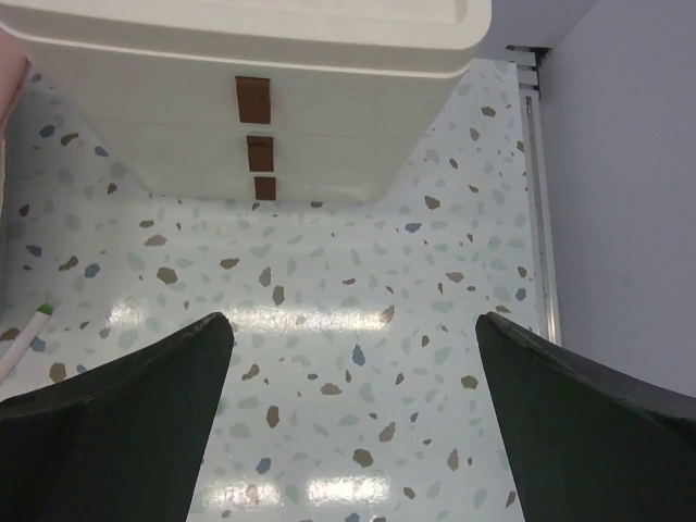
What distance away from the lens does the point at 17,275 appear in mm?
405

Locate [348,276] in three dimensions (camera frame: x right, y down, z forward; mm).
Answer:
(-9, 10, 459)

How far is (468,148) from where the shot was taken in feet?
1.692

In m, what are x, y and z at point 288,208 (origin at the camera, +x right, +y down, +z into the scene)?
(-0.074, -0.064, 0.464)

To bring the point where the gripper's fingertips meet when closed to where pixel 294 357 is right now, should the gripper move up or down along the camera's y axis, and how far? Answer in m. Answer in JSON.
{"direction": "down", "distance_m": 0.072}

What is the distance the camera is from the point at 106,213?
43.0cm

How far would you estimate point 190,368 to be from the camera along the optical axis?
11.3 centimetres

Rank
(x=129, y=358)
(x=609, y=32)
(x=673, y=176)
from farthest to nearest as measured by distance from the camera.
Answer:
1. (x=609, y=32)
2. (x=673, y=176)
3. (x=129, y=358)

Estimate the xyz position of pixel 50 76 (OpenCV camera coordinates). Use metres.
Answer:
(-0.182, -0.113, 0.251)

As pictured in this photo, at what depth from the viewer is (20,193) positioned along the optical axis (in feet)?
1.378

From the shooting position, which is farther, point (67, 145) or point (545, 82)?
point (545, 82)

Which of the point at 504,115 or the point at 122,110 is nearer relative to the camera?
the point at 122,110

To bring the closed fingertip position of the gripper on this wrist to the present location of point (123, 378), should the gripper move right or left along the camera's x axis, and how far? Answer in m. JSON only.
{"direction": "left", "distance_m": 0.045}

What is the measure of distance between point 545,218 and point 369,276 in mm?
244

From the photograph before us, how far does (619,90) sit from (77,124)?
0.574 metres

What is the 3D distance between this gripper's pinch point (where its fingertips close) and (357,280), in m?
0.310

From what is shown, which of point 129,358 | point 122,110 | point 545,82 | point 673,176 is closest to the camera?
point 129,358

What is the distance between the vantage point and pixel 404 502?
0.420 metres

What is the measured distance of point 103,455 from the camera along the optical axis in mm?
75

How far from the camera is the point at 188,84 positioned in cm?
25.9

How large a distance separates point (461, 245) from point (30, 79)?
1.622 ft

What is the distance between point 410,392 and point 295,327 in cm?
13.7

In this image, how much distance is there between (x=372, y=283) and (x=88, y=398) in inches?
15.49

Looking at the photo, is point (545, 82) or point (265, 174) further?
point (545, 82)

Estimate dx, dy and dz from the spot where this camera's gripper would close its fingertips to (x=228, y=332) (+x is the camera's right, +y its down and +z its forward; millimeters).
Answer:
(-43, 4, -2)

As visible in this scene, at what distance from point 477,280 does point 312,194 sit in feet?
0.679

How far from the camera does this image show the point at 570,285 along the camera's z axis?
51.4 centimetres
